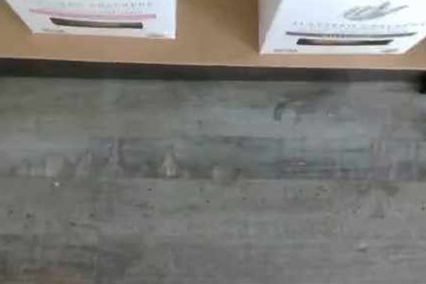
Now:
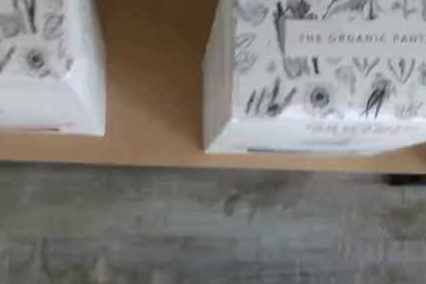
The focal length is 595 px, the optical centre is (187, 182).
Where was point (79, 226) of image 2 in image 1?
[150, 128]
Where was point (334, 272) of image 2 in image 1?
[370, 168]
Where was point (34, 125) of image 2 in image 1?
[124, 17]
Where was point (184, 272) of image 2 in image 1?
[239, 167]
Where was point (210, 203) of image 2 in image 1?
[262, 108]
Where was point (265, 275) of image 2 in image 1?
[309, 170]
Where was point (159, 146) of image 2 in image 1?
[221, 48]
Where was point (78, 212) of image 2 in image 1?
[149, 116]
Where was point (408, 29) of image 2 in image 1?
out of view
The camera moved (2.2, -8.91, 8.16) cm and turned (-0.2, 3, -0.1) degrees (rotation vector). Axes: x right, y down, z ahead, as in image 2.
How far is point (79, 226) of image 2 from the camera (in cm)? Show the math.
Match in image 1: (150, 128)
Lens distortion: small
With the camera's turn undone = (150, 128) rotated by (0.2, -3, 0.1) degrees = (119, 126)
Shift in y = 126 - 226 = -100 px
Pixels from centre = 126 - 182 = -56 px
Depth = (focal length * move down - pixels from centre * move ahead) / shift = (595 * (-8.91) - (-56) * 8.16) / (-100) = (-5301.45 - (-456.96)) / (-100) = -4844.49 / (-100) = 48.4 cm
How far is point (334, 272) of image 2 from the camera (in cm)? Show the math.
Match in image 1: (370, 168)
Lens distortion: small
With the camera's turn undone = (370, 168) rotated by (0.2, -3, 0.1) degrees = (336, 166)
Shift in y = 166 - 272 = -106 px
Pixels from centre = 166 - 182 = -16 px
Depth = (focal length * move down - pixels from centre * move ahead) / shift = (595 * (-8.91) - (-16) * 8.16) / (-106) = (-5301.45 - (-130.56)) / (-106) = -5170.89 / (-106) = 48.8 cm
